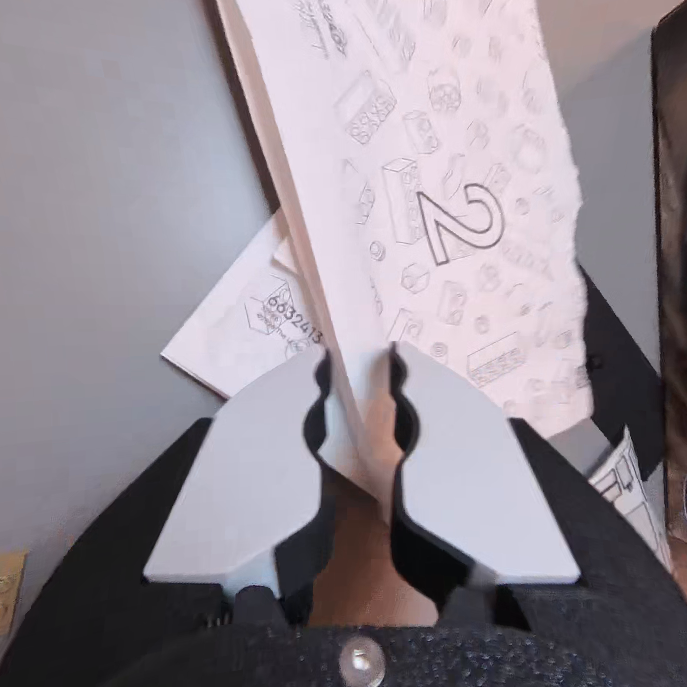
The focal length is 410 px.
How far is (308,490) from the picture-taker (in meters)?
0.075

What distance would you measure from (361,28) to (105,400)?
150 millimetres

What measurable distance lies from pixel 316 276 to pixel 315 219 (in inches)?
0.70

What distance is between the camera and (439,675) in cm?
4.5

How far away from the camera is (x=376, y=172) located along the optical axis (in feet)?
0.495

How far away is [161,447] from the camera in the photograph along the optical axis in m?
0.136

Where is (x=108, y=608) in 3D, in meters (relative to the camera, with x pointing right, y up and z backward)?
(-0.034, -0.038, -0.057)

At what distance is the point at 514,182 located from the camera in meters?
0.177

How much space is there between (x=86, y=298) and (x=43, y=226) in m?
0.023

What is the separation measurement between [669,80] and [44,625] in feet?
0.954

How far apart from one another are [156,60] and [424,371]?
126 mm

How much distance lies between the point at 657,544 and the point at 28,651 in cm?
26.7

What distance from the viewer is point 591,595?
56 millimetres

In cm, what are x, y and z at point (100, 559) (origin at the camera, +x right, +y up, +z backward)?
(-3.8, -3.5, -6.4)

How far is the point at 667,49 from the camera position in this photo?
19.7cm

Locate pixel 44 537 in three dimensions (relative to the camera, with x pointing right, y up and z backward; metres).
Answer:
(-0.091, -0.060, -0.126)

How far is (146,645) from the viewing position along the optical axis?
0.053m

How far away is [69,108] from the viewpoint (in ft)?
0.426
